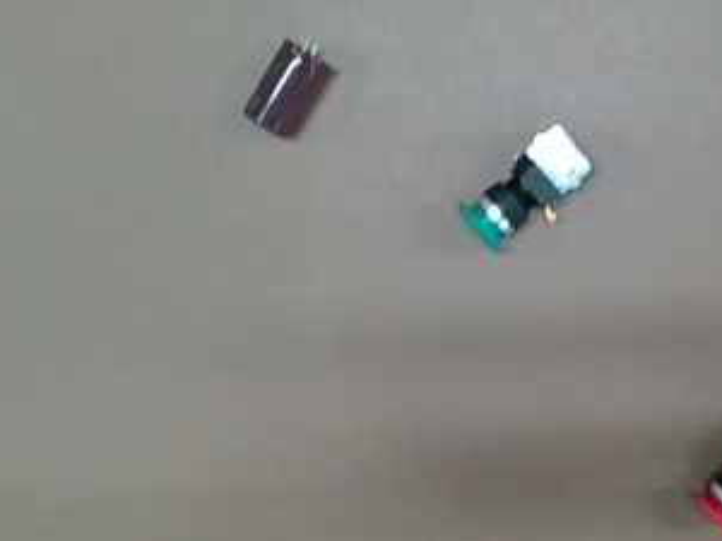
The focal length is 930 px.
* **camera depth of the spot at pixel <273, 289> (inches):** 24
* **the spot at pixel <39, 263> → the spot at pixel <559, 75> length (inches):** 14
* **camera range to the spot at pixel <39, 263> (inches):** 25
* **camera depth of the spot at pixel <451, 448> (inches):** 23
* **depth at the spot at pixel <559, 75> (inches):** 22
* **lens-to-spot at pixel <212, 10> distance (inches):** 23
